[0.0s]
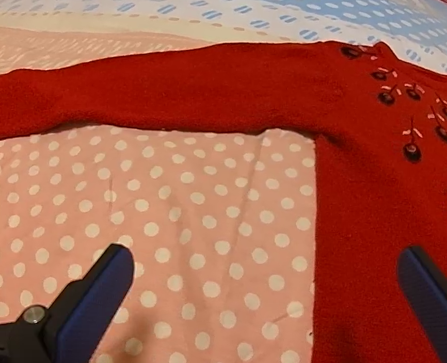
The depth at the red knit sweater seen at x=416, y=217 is 195mm.
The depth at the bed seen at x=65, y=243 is 178mm.
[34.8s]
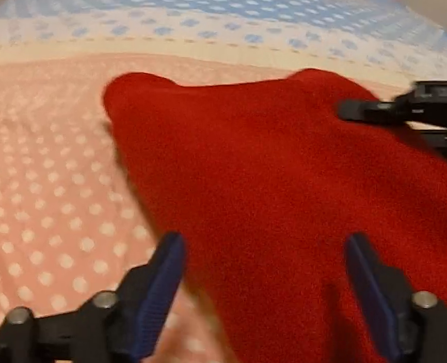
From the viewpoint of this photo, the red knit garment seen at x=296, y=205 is 160mm away.
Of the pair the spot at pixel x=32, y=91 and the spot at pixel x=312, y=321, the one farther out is the spot at pixel x=32, y=91.
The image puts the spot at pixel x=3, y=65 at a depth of 369mm.
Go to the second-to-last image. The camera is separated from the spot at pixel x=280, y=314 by 160mm.
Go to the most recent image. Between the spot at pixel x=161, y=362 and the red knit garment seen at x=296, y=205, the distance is 113mm.
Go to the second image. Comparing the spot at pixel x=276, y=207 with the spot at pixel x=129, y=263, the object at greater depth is the spot at pixel x=129, y=263.
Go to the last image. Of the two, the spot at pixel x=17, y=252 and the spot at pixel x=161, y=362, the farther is the spot at pixel x=17, y=252.
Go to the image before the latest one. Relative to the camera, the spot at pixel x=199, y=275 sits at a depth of 172mm.
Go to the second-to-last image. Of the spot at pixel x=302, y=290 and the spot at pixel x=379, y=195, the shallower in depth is the spot at pixel x=302, y=290.
